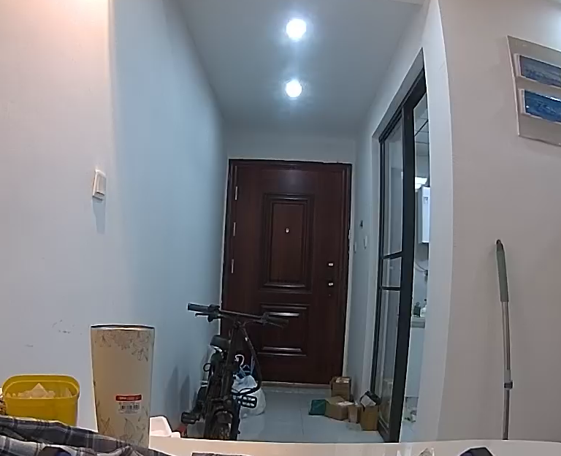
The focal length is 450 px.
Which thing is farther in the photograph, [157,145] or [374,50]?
[374,50]

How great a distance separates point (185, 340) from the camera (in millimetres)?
2778

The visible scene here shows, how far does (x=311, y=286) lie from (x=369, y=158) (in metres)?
1.377

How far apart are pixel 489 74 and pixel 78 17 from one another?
5.213ft

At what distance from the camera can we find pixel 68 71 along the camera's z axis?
1153 mm

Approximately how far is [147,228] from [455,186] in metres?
1.337

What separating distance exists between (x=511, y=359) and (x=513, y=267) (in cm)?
36.0

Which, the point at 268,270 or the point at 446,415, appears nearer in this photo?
the point at 446,415

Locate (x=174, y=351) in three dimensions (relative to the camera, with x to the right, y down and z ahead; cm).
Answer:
(-62.2, 71.0, 249.4)

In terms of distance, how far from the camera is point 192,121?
9.153 feet

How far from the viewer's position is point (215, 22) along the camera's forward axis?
8.041 ft

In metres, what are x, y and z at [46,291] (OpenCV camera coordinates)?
(-0.633, 0.148, 1.091)

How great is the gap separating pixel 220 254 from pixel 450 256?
9.185 ft

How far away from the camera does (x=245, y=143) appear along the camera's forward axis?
14.674 ft

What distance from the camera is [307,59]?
2.885 m

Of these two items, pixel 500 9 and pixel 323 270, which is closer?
pixel 500 9

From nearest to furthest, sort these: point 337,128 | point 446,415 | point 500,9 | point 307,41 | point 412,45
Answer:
1. point 446,415
2. point 500,9
3. point 412,45
4. point 307,41
5. point 337,128

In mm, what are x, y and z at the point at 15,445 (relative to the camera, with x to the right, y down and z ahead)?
(-241, 184, 317)

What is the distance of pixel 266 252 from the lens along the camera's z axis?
436.9 cm

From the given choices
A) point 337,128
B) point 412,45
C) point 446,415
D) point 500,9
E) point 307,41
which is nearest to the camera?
point 446,415

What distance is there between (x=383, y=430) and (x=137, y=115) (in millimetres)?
2367

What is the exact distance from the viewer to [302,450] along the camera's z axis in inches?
22.28

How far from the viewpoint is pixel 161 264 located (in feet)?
7.335
